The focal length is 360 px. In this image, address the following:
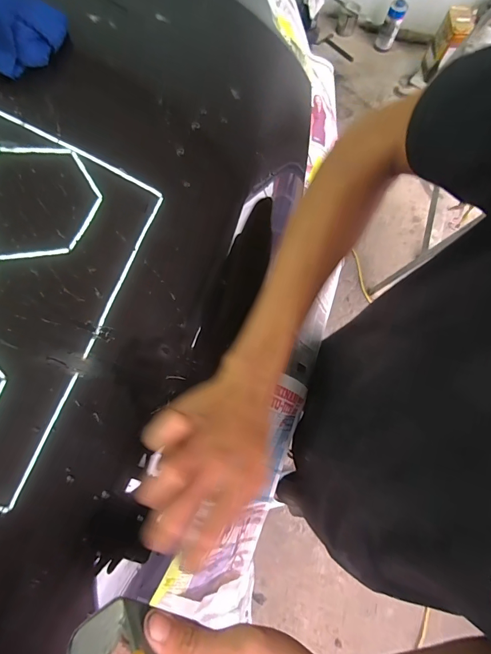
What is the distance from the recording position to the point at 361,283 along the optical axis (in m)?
1.610

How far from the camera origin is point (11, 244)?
106.1cm

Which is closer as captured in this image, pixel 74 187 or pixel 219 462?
pixel 219 462

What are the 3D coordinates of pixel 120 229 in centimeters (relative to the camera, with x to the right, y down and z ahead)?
(-44.4, -34.7, 122.9)

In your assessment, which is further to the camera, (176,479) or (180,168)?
(180,168)

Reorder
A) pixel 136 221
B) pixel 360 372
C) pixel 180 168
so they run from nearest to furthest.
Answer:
1. pixel 360 372
2. pixel 180 168
3. pixel 136 221

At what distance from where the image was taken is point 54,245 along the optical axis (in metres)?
1.131

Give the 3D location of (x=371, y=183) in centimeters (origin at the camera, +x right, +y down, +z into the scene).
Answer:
(10.9, -12.7, 31.9)

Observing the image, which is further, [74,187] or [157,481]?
[74,187]

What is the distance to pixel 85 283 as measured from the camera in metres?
1.157

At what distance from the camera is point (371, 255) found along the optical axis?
1690mm

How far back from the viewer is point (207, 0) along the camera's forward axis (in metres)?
0.455

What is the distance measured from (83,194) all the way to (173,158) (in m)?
0.546

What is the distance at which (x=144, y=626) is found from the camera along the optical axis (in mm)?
214

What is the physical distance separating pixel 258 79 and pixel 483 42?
1641 mm

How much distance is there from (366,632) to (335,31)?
2758 millimetres

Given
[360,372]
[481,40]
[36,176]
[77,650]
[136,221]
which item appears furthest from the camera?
[481,40]

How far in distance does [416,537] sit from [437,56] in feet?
7.304

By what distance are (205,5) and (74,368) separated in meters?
0.505

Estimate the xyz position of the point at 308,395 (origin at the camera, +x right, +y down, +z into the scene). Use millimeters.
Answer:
(93, 102, 562)

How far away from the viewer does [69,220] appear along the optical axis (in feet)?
3.752

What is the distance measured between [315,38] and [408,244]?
4.338ft

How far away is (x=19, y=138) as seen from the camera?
1063mm
